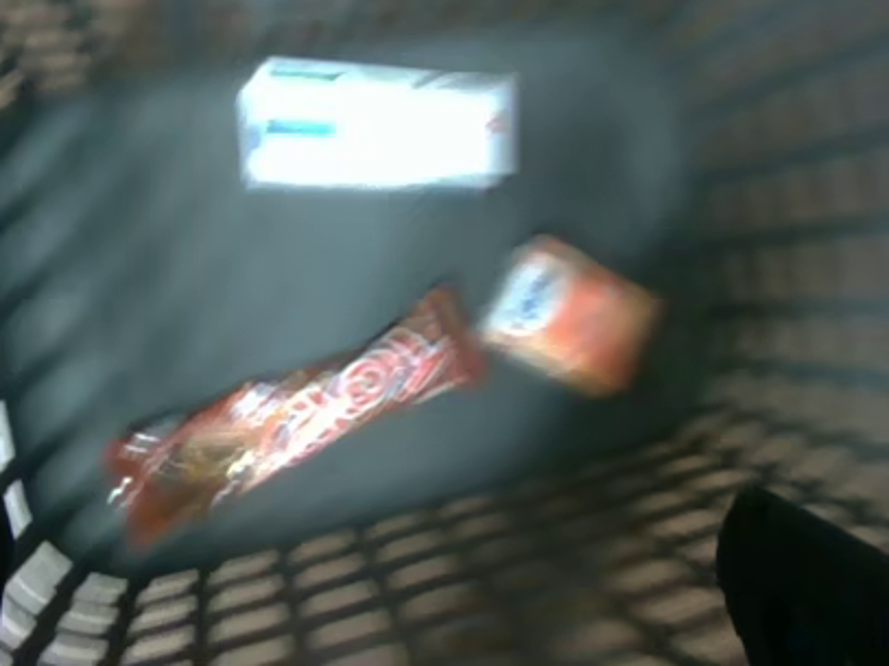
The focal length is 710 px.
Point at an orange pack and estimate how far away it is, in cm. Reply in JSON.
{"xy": [569, 313], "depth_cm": 35.8}
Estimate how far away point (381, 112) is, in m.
0.35
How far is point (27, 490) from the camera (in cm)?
31.9
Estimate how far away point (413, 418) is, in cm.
35.7
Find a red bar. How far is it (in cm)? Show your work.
Location: (295, 415)
Edges: (112, 504), (461, 323)
Apparent size = sqrt((461 - 112)^2 + (504 - 323)^2) = 393 px
Real size: about 18.6 cm
Depth = focal length * real size / apparent size = 710 * 18.6 / 393 = 33.6 cm
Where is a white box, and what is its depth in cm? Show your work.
Location: (376, 127)
Edges: (236, 122), (513, 128)
Apparent size = sqrt((513 - 236)^2 + (128 - 122)^2) = 277 px
Real size: about 14.3 cm
Depth = focal length * real size / apparent size = 710 * 14.3 / 277 = 36.7 cm
